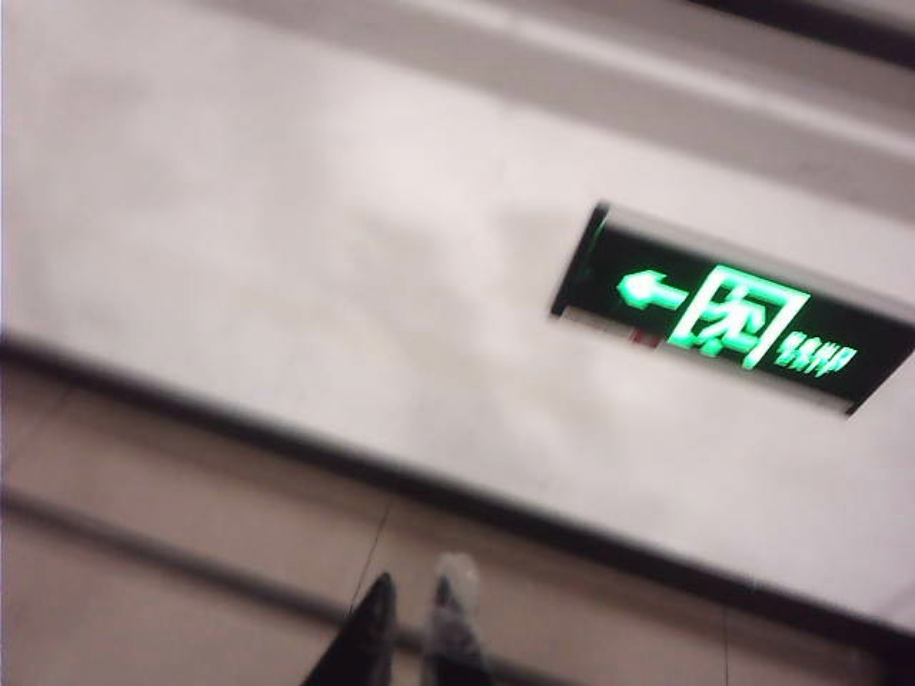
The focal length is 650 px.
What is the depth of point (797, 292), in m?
0.704
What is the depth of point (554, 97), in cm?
63.4
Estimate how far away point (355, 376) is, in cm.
97.5
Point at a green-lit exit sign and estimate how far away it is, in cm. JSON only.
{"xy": [741, 315], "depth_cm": 74.0}
